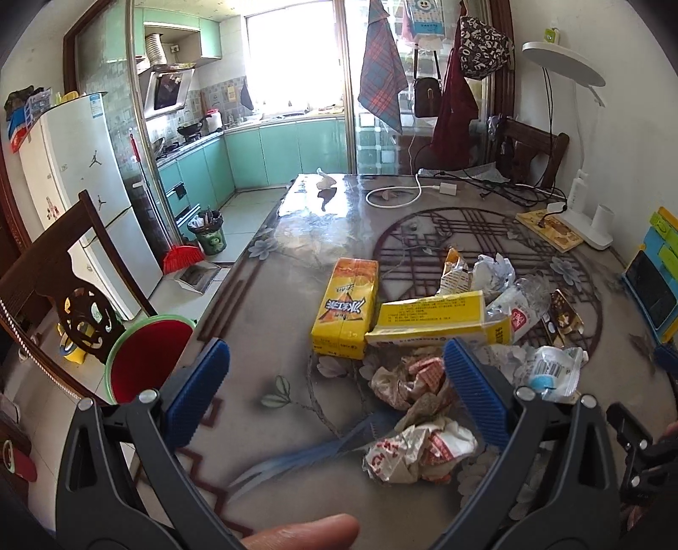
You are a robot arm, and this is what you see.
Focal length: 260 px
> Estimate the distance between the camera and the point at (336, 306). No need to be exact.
0.3 metres from the camera.
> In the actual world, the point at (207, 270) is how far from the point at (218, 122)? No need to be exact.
Around 1.9 metres, point to point.
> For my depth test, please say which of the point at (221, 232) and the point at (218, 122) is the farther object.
The point at (218, 122), it's more distant.
